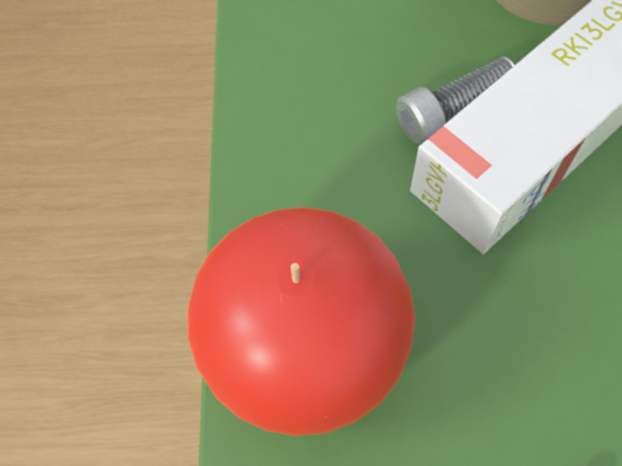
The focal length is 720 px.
Input: What distance is the bolt at pixel (445, 100) from the camera at in cm? Format: JSON
Output: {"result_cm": 32.6}
Input: What distance is the point at (195, 371) from the camera at in cm? Format: JSON
Output: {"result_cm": 98.1}
Input: What distance is the point at (264, 266) from the camera at in cm? Format: JSON
Output: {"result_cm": 23.2}
Input: What distance is the point at (152, 102) from the camera at in cm? Format: JSON
Output: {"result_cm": 118.3}
